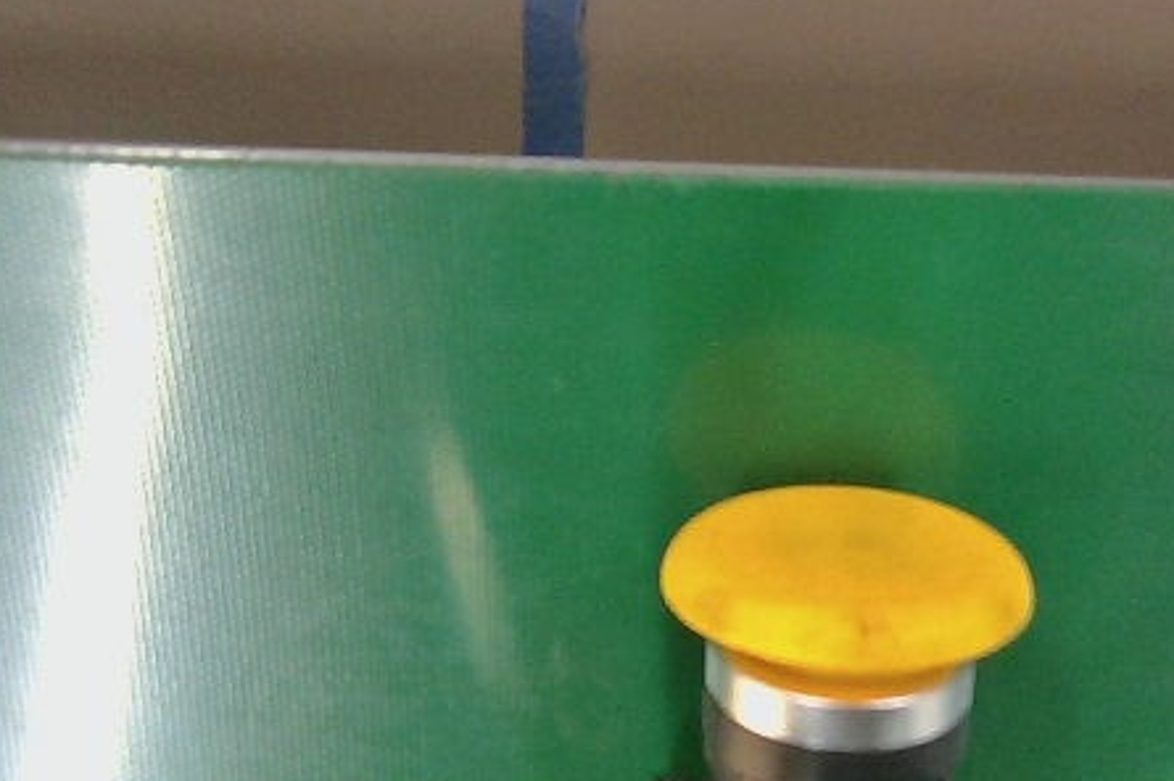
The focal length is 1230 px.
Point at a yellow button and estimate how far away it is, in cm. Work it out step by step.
Pixel: (848, 592)
Edge pixels: (663, 592), (1032, 592)
Size in pixels = 1032 - 663 = 369 px
Physical size: about 4.2 cm
Depth = focal length * physical size / size in pixels = 1230 * 4.2 / 369 = 14.0 cm
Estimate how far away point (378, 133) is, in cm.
20.2
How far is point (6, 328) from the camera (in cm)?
14.1
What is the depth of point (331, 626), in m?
0.15
